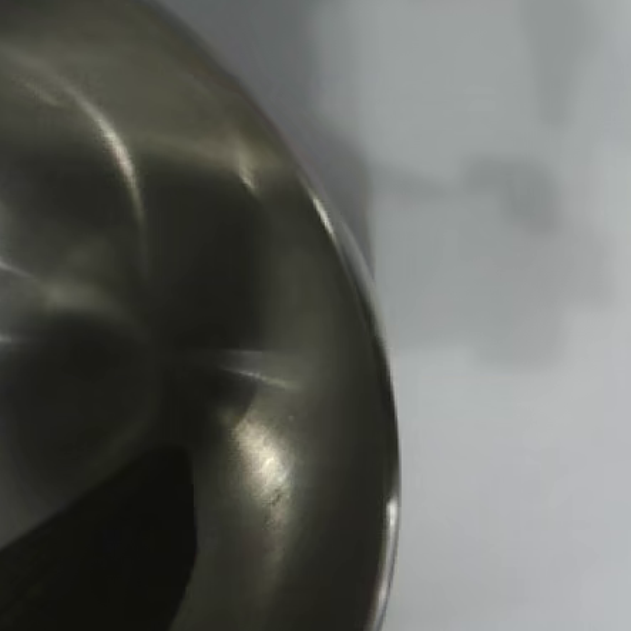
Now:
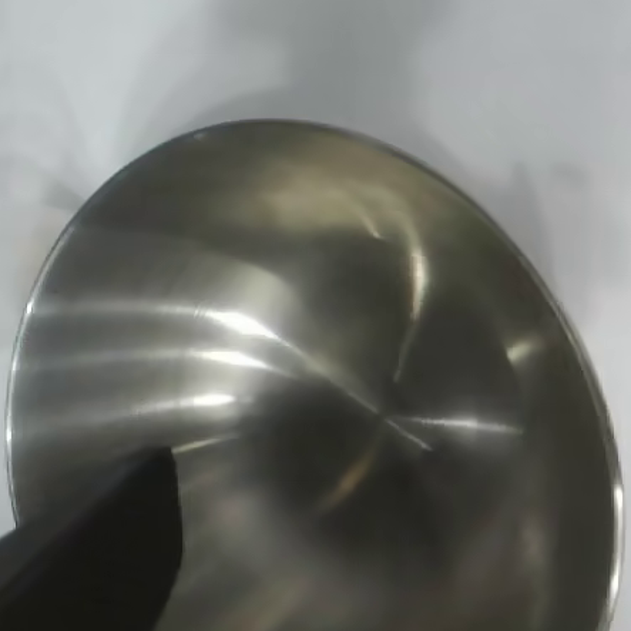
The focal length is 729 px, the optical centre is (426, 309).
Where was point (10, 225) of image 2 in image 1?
out of view
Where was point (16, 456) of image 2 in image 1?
out of view
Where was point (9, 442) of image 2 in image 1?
out of view
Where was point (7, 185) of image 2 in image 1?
out of view
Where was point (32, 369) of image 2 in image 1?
out of view
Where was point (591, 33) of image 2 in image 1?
out of view
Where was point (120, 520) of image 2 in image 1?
on the gripper
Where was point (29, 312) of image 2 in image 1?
out of view
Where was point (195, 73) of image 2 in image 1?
out of view
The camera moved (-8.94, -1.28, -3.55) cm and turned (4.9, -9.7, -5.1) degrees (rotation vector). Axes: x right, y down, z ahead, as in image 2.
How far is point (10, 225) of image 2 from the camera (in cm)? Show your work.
In image 1: out of view, so can't triangulate
Estimated depth ≈ 37.0 cm
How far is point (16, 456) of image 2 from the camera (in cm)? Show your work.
In image 1: out of view, so can't triangulate
Estimated depth ≈ 26.2 cm
